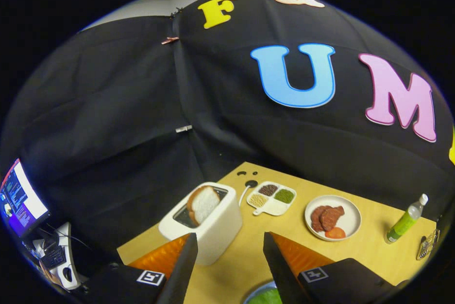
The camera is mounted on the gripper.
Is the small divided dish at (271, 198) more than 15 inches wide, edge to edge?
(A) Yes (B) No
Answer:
B
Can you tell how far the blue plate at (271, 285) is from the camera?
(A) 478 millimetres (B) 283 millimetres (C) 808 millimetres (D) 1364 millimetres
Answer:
B
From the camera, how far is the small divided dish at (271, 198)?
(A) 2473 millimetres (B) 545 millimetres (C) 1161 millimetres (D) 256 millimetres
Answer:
B
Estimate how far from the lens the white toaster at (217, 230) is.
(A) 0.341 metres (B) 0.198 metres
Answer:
A
